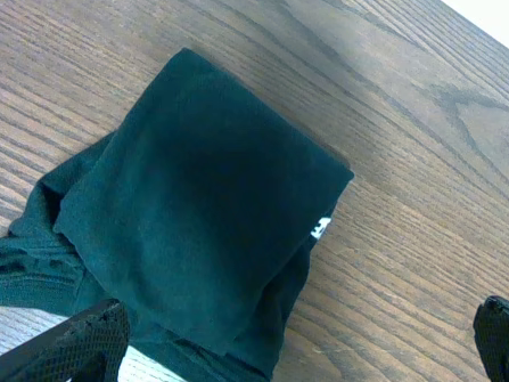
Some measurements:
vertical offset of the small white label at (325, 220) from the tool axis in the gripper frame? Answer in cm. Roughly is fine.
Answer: 7 down
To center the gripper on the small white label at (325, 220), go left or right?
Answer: right
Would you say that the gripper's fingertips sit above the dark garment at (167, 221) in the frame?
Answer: no
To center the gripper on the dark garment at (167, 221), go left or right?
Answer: left
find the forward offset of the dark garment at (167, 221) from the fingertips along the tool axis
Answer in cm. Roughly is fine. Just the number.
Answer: 12
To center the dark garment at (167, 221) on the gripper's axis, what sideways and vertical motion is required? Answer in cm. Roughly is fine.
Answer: 8 left / 4 down
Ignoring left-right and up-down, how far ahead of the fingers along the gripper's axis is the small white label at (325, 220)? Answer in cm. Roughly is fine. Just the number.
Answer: 16
